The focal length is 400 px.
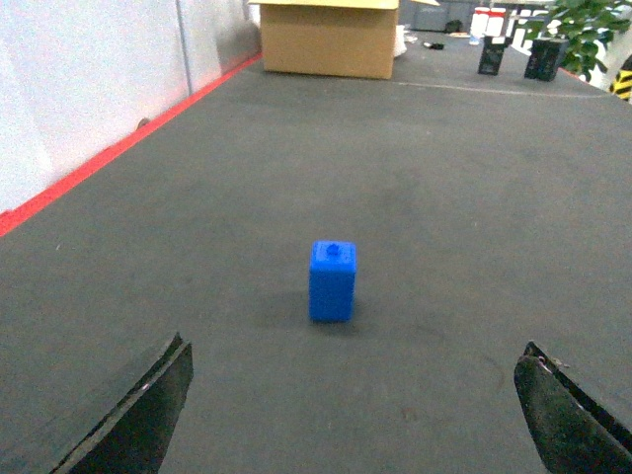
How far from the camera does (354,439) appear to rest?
0.315m

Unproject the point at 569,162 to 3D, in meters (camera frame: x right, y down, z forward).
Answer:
(0.505, -0.176, 0.817)

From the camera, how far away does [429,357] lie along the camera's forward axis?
38.2 centimetres

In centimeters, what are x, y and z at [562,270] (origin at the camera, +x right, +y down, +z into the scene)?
(30.3, 2.9, 50.6)

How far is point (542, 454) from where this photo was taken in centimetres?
9.3

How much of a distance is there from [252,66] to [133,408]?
1.613 meters

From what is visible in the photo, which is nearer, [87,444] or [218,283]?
[87,444]

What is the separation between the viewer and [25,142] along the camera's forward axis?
2.014 ft

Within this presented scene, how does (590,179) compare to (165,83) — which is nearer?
(590,179)

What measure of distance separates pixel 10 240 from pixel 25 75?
266 mm

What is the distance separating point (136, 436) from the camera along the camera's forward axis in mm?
78

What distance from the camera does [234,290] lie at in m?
0.453

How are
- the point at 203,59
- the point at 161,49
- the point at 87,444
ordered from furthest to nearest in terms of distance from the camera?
the point at 203,59 > the point at 161,49 > the point at 87,444

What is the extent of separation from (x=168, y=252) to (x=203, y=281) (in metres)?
0.083

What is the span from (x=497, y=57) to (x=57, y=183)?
4.940 feet

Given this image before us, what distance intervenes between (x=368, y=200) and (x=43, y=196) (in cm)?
52.0

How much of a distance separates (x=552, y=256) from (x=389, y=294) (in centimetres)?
24.7

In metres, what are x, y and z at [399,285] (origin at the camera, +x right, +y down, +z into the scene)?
(0.087, 0.045, 0.468)

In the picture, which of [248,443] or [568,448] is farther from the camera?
[248,443]

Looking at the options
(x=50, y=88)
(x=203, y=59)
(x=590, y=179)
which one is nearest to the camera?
(x=50, y=88)

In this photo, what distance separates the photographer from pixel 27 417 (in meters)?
0.325

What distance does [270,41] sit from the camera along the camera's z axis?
1.360m

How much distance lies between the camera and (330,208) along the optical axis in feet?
2.032
